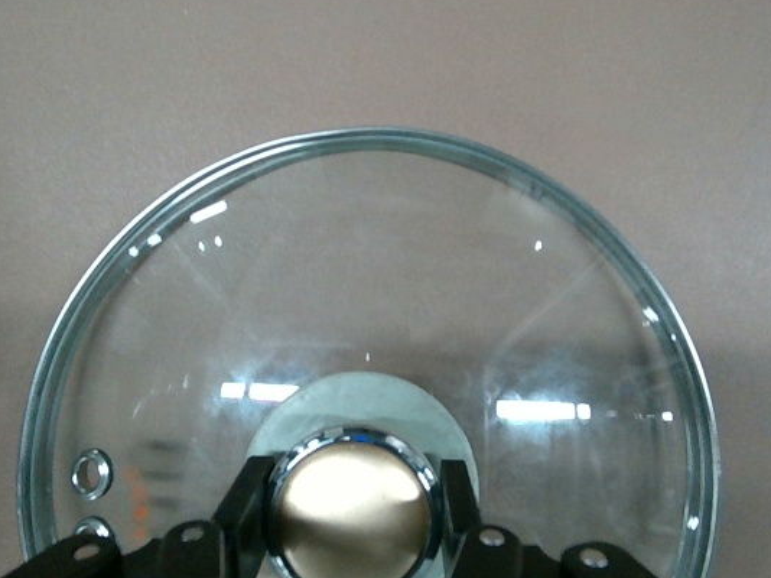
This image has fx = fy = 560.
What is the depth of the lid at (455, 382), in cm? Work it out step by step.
Actual size ≈ 23.4 cm
Endpoints: (33, 382), (703, 382)
Apparent size = 703 − 33 = 670 px
Depth = focal length × actual size / apparent size = 560 × 23.4 / 670 = 19.6 cm
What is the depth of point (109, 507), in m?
0.205
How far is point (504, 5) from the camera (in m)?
0.209
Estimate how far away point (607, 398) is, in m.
0.206
